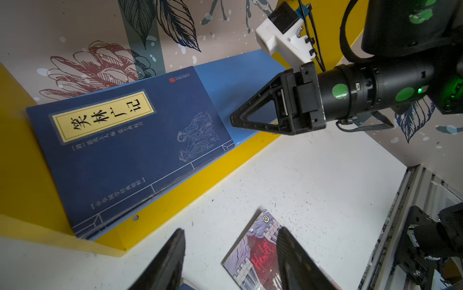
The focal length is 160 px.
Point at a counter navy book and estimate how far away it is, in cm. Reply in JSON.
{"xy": [131, 137], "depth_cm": 18.9}
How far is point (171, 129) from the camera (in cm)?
20.9
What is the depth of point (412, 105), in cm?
53.4
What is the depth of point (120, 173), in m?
0.172
